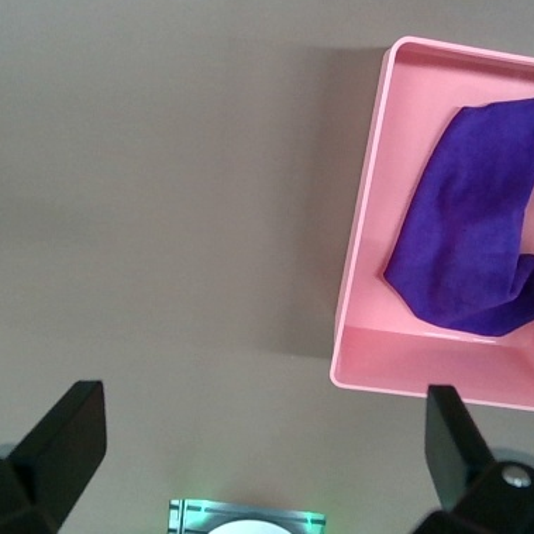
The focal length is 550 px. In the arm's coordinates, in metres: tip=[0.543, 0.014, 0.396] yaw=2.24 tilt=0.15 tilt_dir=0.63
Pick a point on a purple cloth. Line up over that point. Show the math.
Purple cloth: at (460, 269)
Where the gripper would land: (295, 154)
Offset right in the picture ≈ 0.165 m
Offset up in the picture ≈ -0.115 m
Picture right, in the arm's axes = (cos(yaw), sin(yaw)) = (cos(2.24), sin(2.24)) = (-0.620, 0.784)
Picture up, in the arm's axes = (-sin(yaw), cos(yaw)) = (-0.784, -0.620)
Move = offset right · picture right + offset up · picture up = 0.165 · (-0.620, 0.784) + (-0.115) · (-0.784, -0.620) = (-0.012, 0.201) m
Target = tip + move = (0.543, 0.014) + (-0.012, 0.201) = (0.531, 0.215) m
Distance to move = √((-0.012)² + 0.201²) = 0.201 m
Lined up before the move (within 0.02 m)? 0.201 ≥ 0.02, so no
